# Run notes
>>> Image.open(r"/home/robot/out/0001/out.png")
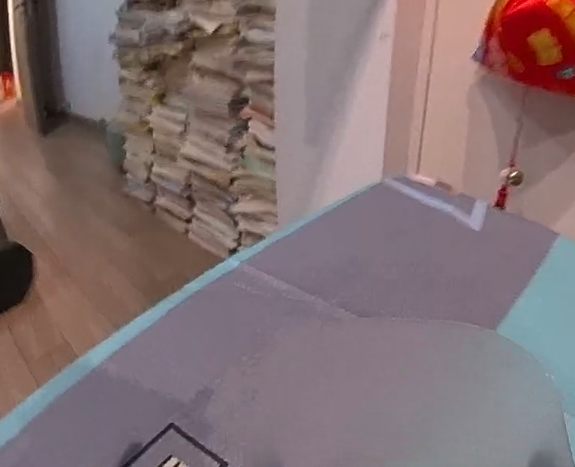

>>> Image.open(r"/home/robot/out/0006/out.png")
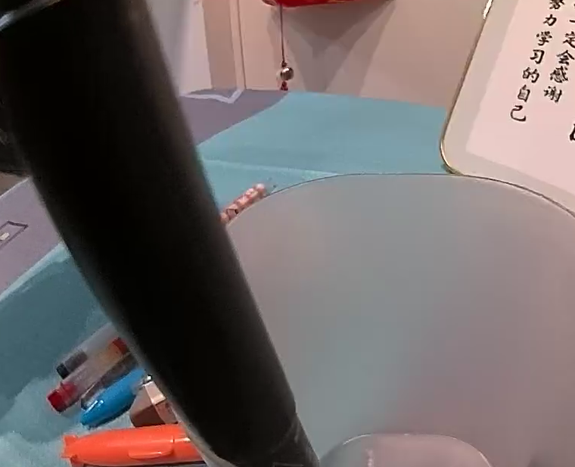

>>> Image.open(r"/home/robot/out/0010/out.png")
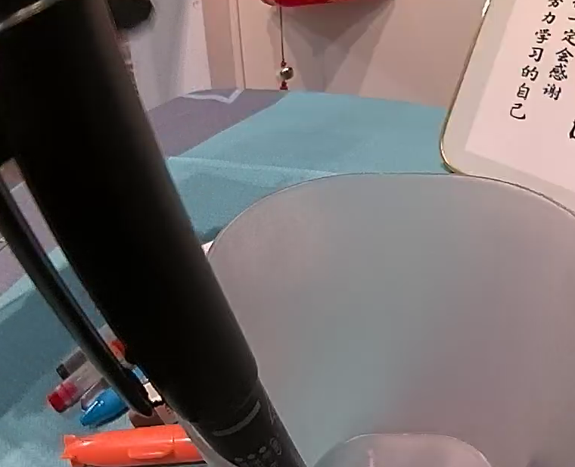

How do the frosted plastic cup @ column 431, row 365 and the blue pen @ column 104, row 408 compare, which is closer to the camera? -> frosted plastic cup
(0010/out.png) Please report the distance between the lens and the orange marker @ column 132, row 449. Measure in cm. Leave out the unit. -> 14.1
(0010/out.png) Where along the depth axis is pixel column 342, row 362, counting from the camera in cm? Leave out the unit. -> 12.1
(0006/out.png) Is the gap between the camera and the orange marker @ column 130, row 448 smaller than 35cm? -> Yes
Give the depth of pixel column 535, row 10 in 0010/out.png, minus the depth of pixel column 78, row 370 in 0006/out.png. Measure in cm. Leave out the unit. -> 6.0
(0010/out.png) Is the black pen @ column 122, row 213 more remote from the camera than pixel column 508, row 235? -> No
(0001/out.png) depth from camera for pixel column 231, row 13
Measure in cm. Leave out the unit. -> 90.5
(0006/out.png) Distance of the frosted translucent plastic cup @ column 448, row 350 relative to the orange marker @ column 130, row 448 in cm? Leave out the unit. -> 11.0
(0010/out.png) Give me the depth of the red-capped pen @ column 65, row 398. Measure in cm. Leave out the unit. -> 17.6
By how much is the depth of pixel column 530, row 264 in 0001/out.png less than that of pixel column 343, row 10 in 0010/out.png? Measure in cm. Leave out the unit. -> 33.5
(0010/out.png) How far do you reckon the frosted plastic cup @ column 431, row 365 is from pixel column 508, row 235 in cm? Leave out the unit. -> 4.4
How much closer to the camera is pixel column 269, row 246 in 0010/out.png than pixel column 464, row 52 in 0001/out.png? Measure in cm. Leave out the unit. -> 44.3
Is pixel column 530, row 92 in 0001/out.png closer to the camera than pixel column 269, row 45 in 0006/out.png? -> Yes
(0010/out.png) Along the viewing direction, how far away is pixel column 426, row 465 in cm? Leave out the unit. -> 12.7
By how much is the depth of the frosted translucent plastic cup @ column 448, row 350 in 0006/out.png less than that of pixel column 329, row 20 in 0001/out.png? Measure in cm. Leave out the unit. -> 50.2
